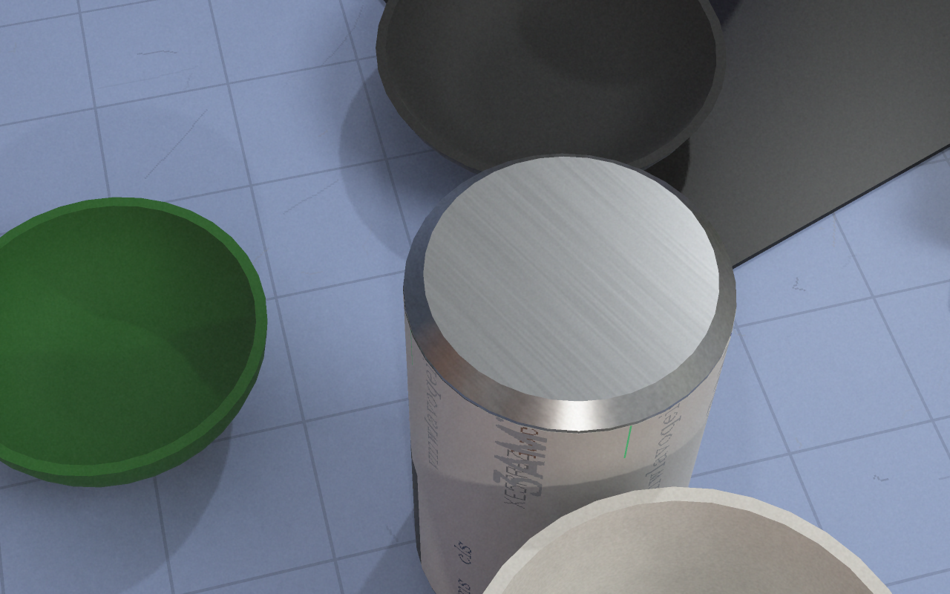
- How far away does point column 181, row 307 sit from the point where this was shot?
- 17 inches
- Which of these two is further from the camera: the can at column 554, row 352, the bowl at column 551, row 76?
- The bowl
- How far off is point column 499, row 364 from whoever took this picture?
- 11 inches
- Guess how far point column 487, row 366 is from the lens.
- 11 inches
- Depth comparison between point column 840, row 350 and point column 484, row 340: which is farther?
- Point column 840, row 350
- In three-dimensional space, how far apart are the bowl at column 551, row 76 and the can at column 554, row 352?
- 8 inches
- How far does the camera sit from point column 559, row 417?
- 11 inches
